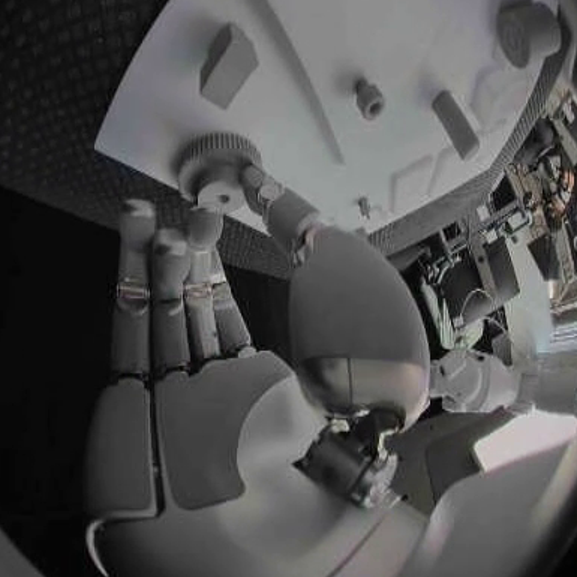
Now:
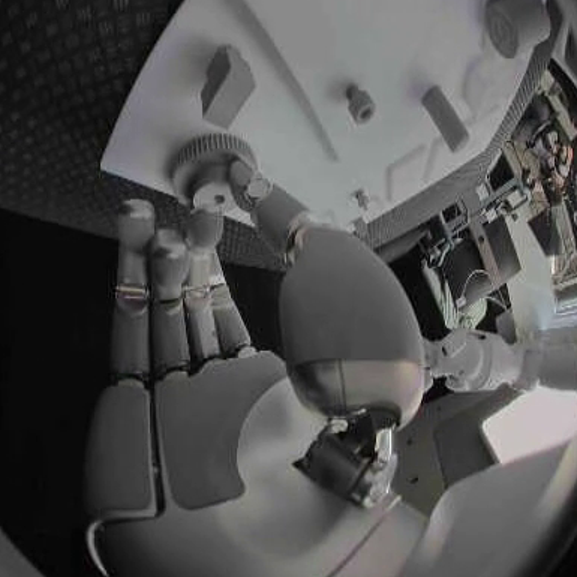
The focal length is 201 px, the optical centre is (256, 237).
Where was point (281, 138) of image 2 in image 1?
[284, 132]
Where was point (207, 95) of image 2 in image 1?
[206, 71]
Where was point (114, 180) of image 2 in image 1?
[110, 163]
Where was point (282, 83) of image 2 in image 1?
[287, 70]
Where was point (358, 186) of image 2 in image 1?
[362, 193]
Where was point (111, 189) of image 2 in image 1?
[107, 173]
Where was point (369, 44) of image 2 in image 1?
[380, 35]
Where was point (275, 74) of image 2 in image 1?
[280, 60]
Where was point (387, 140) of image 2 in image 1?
[394, 144]
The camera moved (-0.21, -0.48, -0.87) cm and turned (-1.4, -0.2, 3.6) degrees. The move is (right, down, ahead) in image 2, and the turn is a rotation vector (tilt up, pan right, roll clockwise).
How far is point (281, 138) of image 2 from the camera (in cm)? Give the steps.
Match in image 1: (284, 132)
Lens distortion: too large to triangulate
Estimated depth: about 13.1 cm
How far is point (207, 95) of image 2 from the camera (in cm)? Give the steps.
Match in image 1: (206, 71)
Lens distortion: too large to triangulate
Estimated depth: about 7.4 cm
